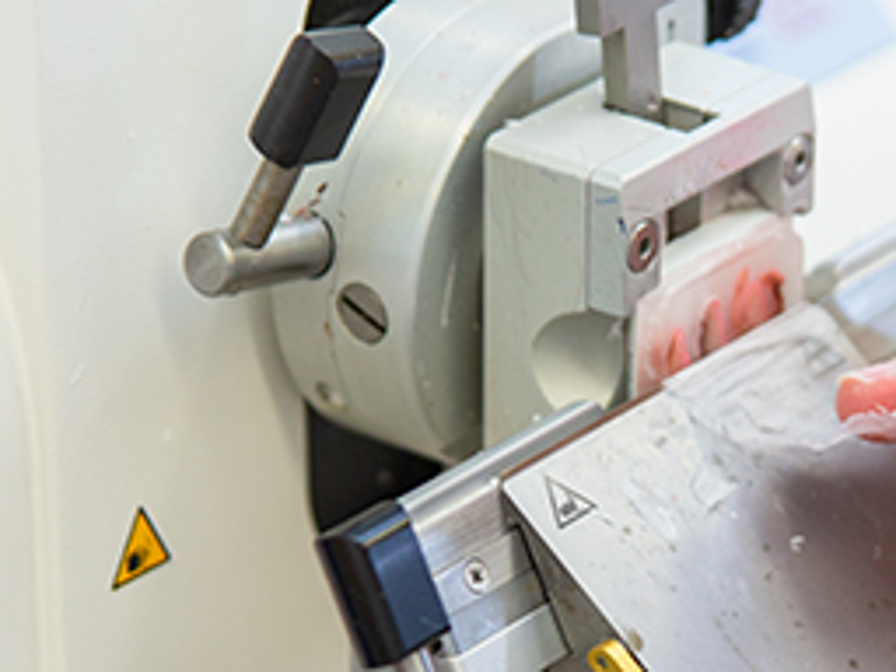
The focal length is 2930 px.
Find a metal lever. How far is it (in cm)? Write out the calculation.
Pixel: (285, 152)
Edge pixels: (232, 292), (351, 26)
Apparent size = √((351 - 232)² + (292 - 26)²) = 291 px
Real size ≈ 5.7 cm
Depth = focal length × real size / apparent size = 2930 × 5.7 / 291 = 57.4 cm
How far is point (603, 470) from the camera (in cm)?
60.6
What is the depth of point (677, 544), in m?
0.603
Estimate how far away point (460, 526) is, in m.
0.589
